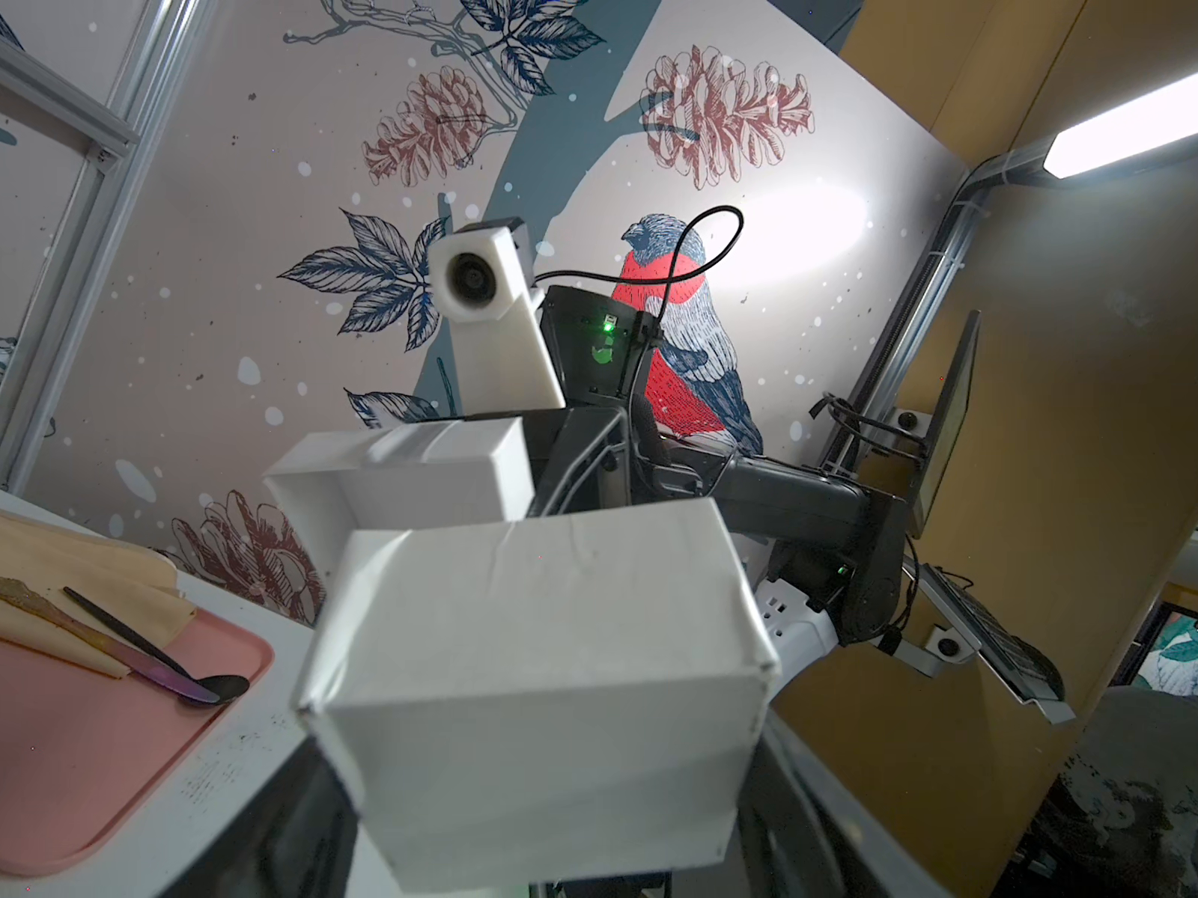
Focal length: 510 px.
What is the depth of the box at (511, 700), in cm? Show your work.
Physical size: about 6.8 cm
Edge pixels: (306, 720), (775, 675)
Apparent size = sqrt((775 - 306)^2 + (720 - 675)^2) = 471 px
Distance from the camera = focal length * physical size / apparent size = 510 * 6.8 / 471 = 7.4 cm
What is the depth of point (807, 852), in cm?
7.1
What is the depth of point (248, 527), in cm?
69.1
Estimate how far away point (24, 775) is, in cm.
33.8
